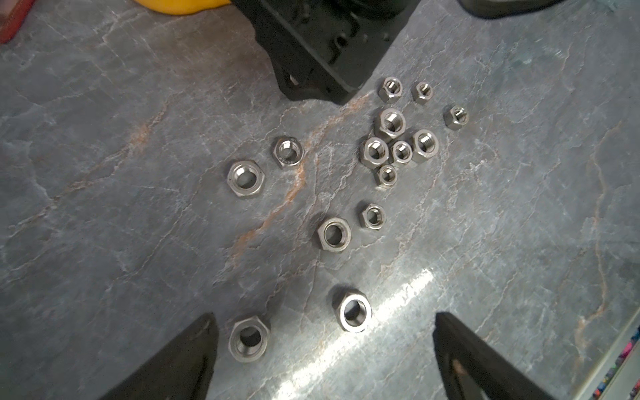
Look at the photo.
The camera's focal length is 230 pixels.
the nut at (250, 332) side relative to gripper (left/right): Left.
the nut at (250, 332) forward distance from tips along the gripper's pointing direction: 3cm.
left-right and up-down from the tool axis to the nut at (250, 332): Left 5cm; down 6cm.
